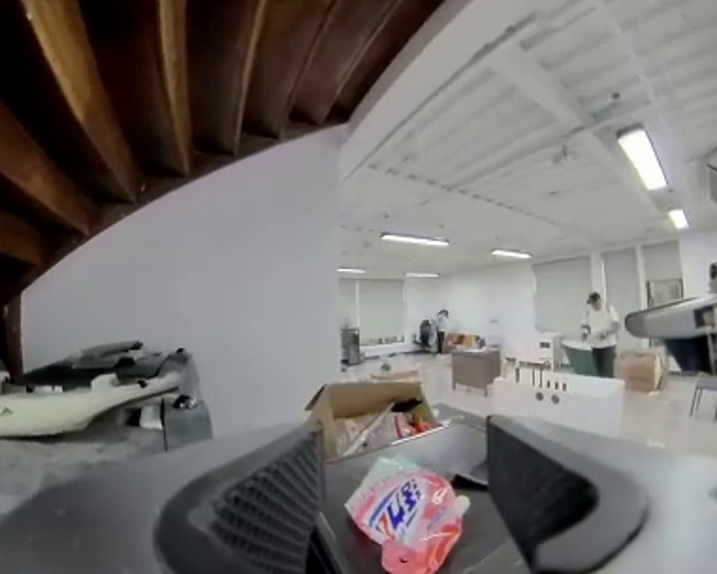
Prompt: How far does the camera sit from pixel x=228, y=207, in m?
Response: 1.43m

Prompt: Camera distance of pixel x=224, y=403, in m?
Response: 1.38m

Prompt: distance camera pixel x=426, y=83
(Unit: m)
Response: 1.21m

Prompt: Guess how far pixel x=177, y=239 is from the lens. (Unit: m)
Response: 1.31m

Prompt: From the viewpoint of this shot, is pixel x=279, y=185 under 2m away? (Y/N)
Response: Y

Prompt: For this image, determine the depth of pixel x=413, y=160. (Unit: m)
Response: 2.42m

